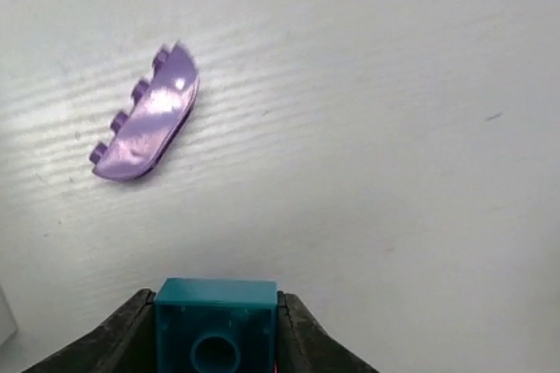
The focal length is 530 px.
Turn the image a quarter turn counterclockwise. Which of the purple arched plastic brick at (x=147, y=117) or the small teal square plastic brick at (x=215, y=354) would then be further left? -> The purple arched plastic brick.
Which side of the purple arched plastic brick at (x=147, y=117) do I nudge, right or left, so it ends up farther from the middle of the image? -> Right.
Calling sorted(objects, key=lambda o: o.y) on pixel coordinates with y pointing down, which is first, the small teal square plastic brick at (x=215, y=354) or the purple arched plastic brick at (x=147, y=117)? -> The purple arched plastic brick.
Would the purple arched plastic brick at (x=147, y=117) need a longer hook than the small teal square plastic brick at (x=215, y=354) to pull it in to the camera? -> Yes.
